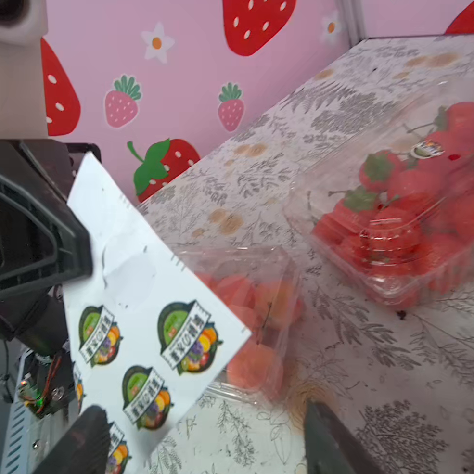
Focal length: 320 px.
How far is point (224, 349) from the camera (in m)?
0.083
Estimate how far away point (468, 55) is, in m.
0.482
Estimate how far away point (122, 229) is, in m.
0.099
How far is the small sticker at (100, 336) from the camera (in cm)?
10.1
